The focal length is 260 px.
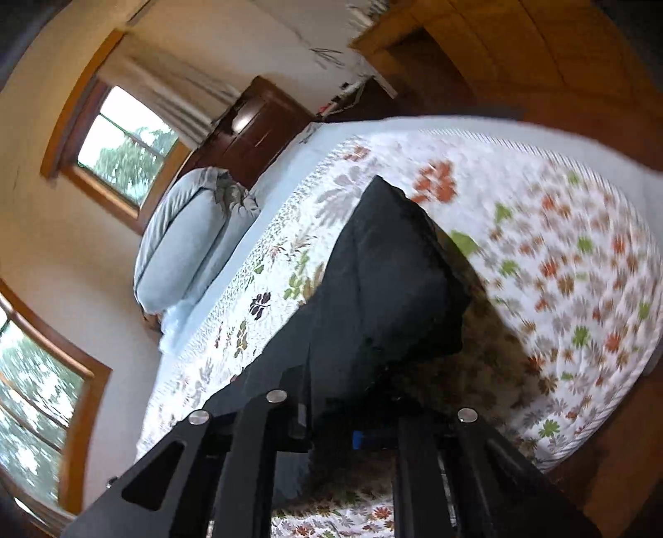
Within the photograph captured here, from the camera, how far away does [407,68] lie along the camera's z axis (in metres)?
1.331

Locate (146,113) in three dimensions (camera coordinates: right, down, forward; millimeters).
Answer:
(-1661, -1512, 1445)

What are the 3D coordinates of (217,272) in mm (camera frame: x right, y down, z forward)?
(-519, -42, 1083)

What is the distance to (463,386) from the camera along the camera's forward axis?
0.139 m

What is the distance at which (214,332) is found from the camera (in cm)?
72.0

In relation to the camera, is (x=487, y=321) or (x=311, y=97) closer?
(x=487, y=321)

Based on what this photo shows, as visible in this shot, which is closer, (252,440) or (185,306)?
(252,440)

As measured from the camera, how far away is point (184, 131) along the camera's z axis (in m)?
1.430

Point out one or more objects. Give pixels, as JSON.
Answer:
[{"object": "pants", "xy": [394, 282]}]

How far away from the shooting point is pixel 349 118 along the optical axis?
147.1 cm

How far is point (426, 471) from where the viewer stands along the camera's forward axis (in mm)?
46

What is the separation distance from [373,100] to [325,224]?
1597 millimetres

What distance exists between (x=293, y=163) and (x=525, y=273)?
1.096 meters

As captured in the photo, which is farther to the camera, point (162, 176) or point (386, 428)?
point (162, 176)

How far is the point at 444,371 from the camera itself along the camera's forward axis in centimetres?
15.2

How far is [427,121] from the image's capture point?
1.155 ft

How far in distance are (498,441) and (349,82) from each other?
229.0 cm

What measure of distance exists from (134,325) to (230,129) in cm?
190.6
